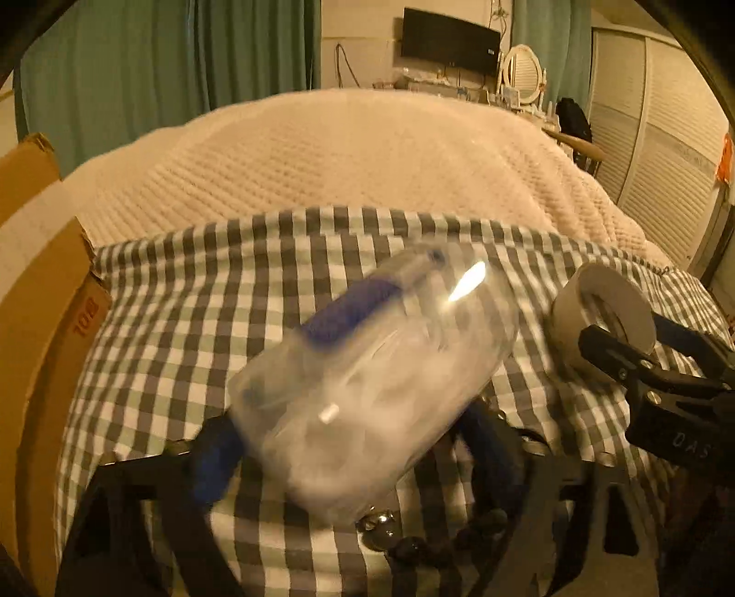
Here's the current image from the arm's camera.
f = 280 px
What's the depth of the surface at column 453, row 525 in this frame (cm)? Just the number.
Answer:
8.4
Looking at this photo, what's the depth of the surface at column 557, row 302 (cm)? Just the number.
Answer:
14.4
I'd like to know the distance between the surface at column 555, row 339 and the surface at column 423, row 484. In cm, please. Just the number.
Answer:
11.2
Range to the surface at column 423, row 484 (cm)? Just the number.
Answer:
9.8
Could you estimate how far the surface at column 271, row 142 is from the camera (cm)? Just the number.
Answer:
22.1
